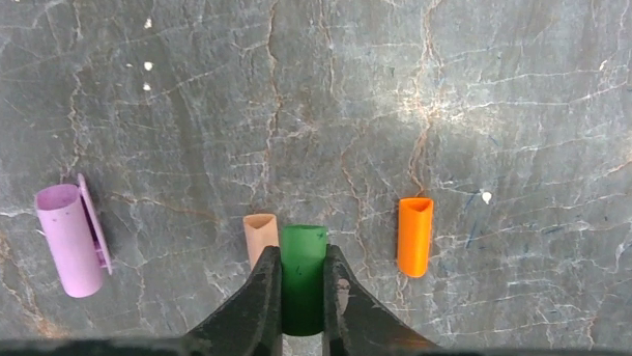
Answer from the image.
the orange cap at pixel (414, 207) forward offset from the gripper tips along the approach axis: 26 mm.
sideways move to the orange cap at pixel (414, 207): Right: 42 mm.
